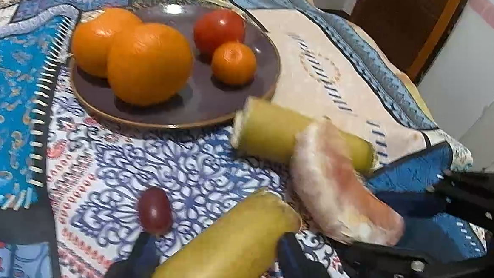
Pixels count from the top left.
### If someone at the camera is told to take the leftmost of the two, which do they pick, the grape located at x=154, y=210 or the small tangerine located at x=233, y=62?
the grape

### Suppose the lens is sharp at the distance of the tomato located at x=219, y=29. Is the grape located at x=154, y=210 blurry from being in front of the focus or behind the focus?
in front of the focus

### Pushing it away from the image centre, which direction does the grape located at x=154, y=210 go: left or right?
left

